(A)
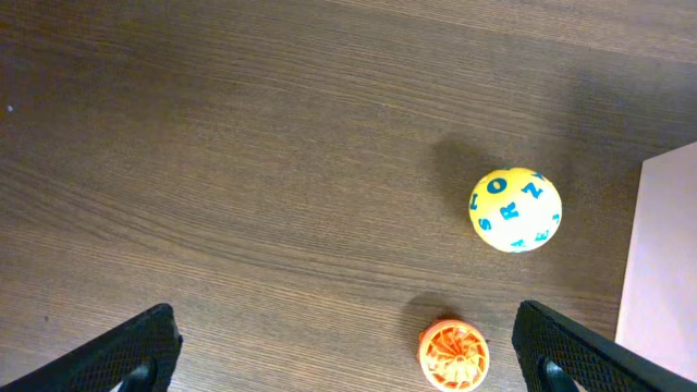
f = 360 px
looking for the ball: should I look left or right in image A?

right

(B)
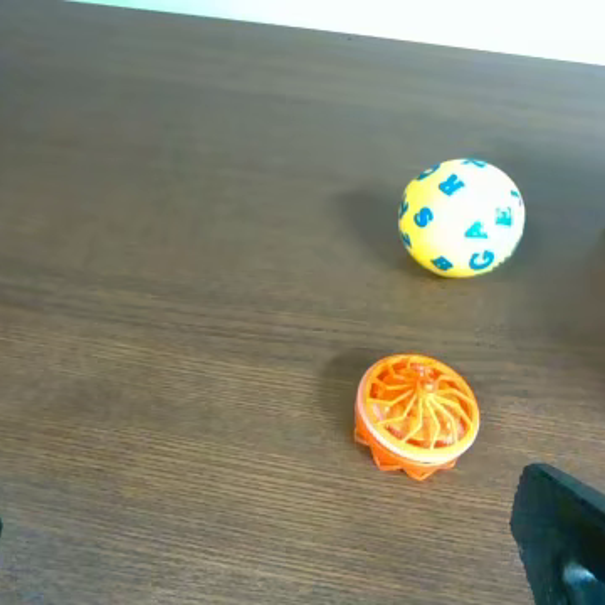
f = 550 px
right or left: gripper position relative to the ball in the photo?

left

